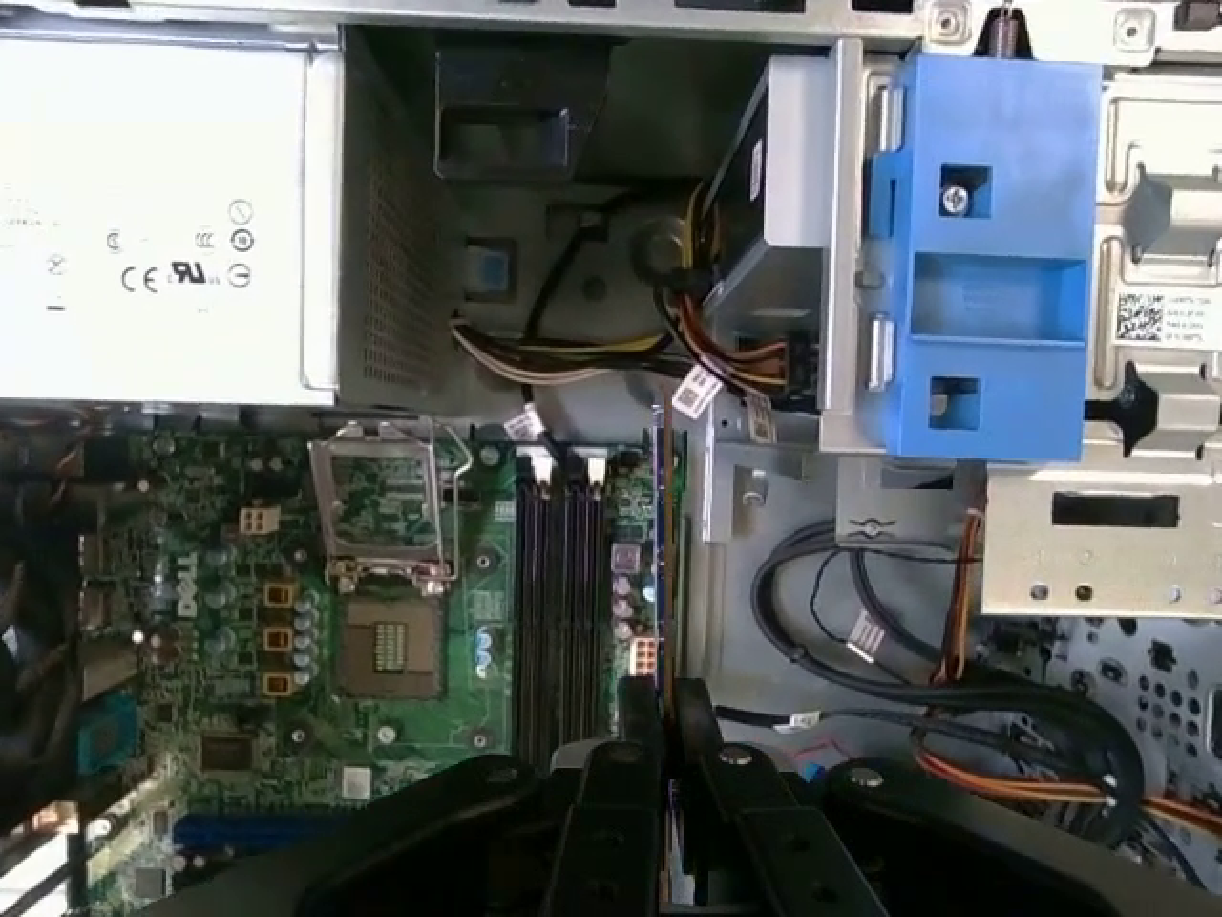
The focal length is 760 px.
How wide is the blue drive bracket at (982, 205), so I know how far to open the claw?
approx. 4.2 cm
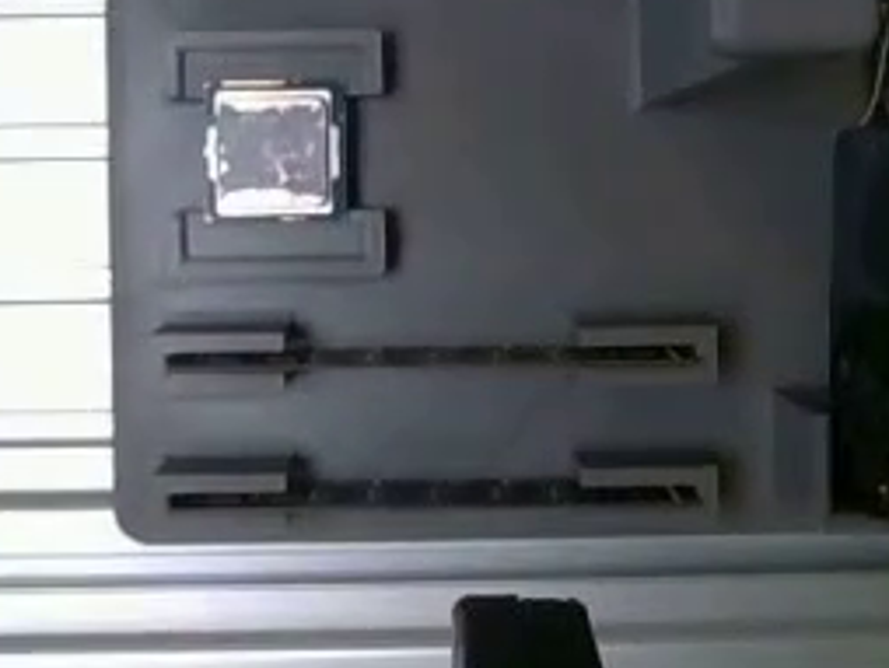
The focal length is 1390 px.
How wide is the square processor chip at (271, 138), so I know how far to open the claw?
approx. 3.4 cm
